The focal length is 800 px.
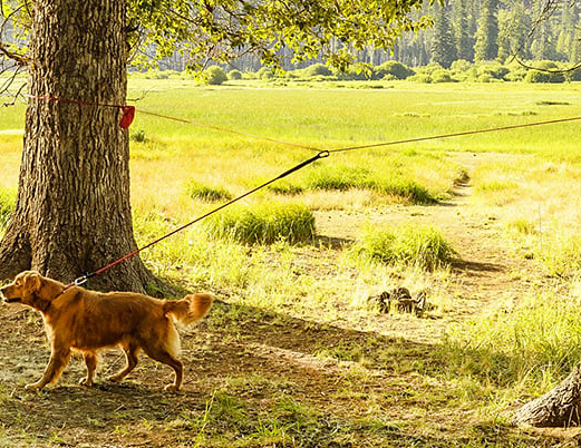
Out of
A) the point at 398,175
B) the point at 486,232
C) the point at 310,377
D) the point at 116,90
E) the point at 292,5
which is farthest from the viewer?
the point at 398,175

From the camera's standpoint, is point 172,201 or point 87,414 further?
point 172,201

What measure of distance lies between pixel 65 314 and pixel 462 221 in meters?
10.6

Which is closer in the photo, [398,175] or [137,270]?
[137,270]

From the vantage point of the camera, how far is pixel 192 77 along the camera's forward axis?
37.3 feet

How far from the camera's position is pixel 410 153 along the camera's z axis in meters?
27.6

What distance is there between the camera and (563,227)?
1367 centimetres

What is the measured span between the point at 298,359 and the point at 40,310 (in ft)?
7.26

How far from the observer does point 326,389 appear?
607 cm

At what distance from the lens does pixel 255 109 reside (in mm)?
62810

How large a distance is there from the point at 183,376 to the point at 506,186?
1437 cm

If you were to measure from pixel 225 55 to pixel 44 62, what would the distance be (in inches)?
148

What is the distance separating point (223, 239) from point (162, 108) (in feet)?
168

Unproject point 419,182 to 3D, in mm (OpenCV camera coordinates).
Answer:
(3201, -1034, 19709)

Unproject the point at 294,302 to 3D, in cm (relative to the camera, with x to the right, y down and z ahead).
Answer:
(5, 86, 874)

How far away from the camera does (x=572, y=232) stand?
13070 millimetres

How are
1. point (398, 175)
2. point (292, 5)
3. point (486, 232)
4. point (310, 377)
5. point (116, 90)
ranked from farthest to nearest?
1. point (398, 175)
2. point (486, 232)
3. point (292, 5)
4. point (116, 90)
5. point (310, 377)

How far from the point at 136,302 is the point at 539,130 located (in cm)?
4210

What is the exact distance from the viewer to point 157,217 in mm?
13701

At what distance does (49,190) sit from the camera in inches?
304

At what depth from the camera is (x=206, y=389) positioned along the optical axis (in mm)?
5970

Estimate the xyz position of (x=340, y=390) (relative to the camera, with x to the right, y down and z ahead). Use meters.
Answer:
(0.38, 1.25, 6.04)

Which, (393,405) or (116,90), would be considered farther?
(116,90)
